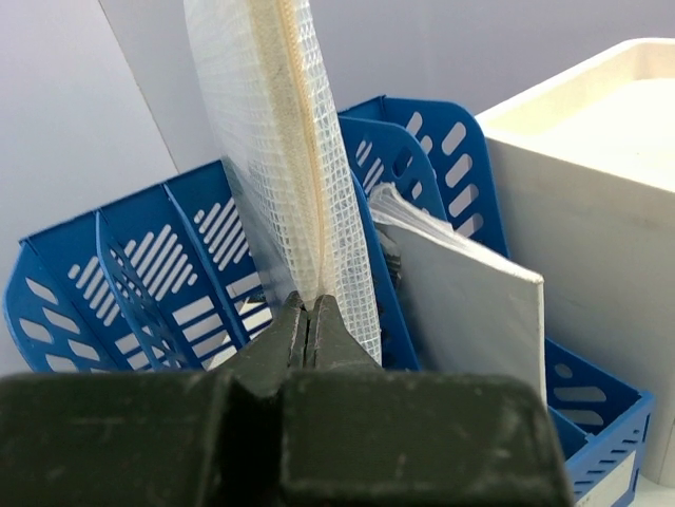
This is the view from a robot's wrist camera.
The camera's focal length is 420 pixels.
1. Tell me the distance between the camera and the spot at column 501, row 269.
Approximately 19.4 centimeters.
2. camera distance: the blue file rack at column 158, row 254 less than the white drawer box at column 591, row 201? (yes/no)
No
3. Tell me the distance from the viewpoint to the white folder at column 464, row 306.
The white folder at column 464, row 306 sits about 23.7 centimeters away.
4. Checking: how far is the spot at column 148, row 82 from my camera right now?
About 55.9 centimeters.
